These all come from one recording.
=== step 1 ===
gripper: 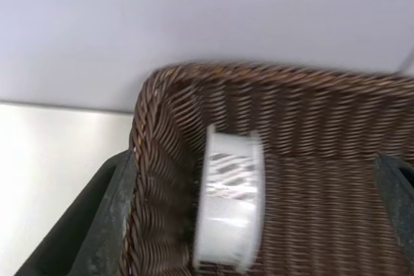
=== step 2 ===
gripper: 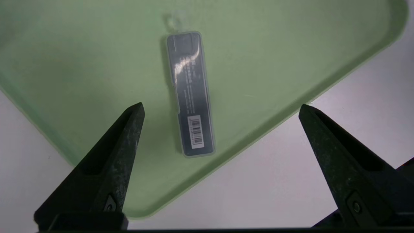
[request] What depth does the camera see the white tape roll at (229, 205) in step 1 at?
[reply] 9 in.
